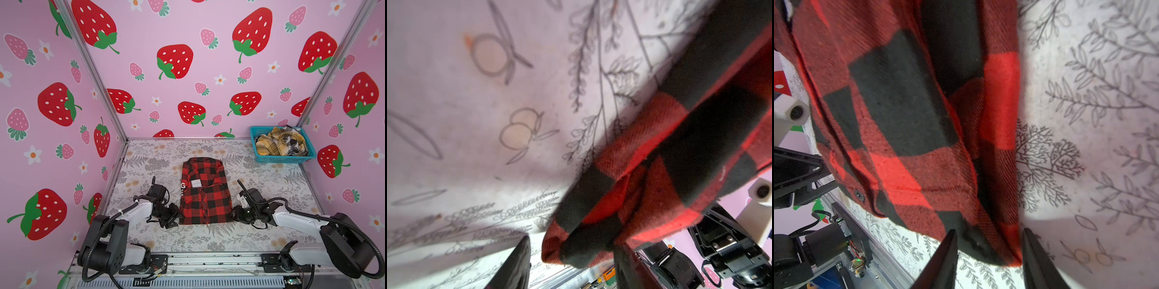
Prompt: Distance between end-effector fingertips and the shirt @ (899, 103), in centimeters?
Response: 8.0 cm.

